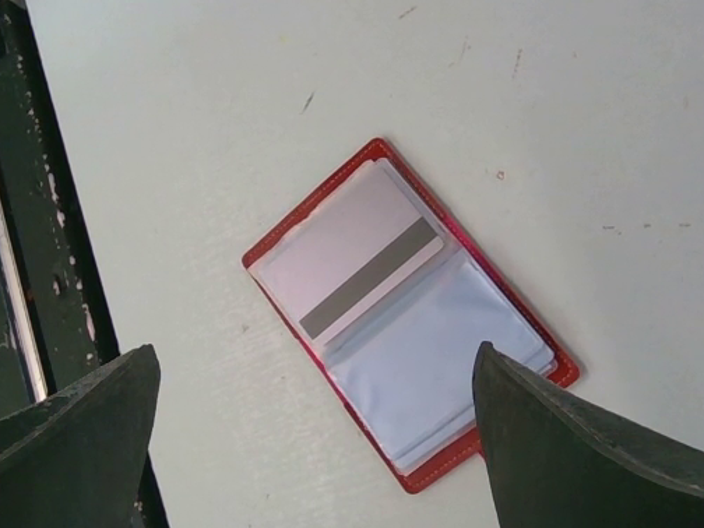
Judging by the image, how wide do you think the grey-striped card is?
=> 60 millimeters.
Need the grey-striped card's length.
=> 88 millimeters.
